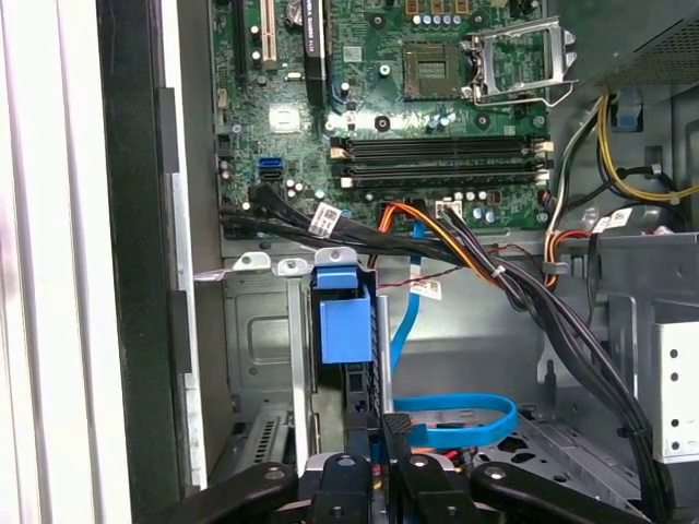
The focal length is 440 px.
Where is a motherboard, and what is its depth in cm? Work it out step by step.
Position in the image: (343, 108)
Edges: (216, 114), (546, 114)
Apparent size = 546 - 216 = 330 px
Physical size: about 24.7 cm
Distance = focal length * physical size / apparent size = 440 * 24.7 / 330 = 32.9 cm
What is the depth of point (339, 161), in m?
0.315
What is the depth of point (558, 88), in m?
0.312
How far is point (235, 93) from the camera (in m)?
0.314
